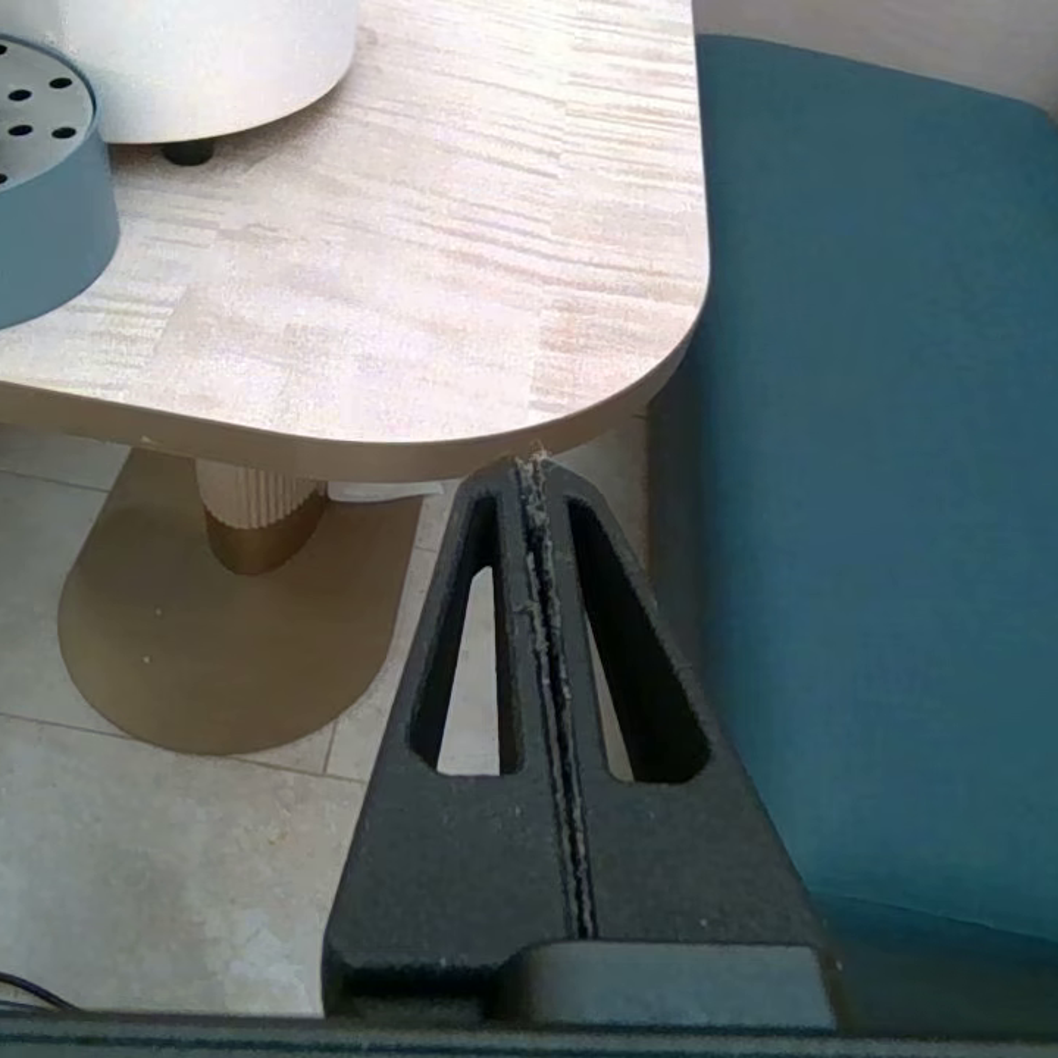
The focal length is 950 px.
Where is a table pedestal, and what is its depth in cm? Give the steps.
Pixel: (221, 659)
Edge pixels: (65, 584), (388, 640)
Apparent size = sqrt((388 - 65)^2 + (640 - 584)^2) = 328 px
Physical size: about 39.3 cm
Distance from the camera = focal length * physical size / apparent size = 950 * 39.3 / 328 = 113.8 cm
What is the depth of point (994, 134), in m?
1.111
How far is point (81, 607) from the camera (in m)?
1.115
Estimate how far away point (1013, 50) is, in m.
1.295
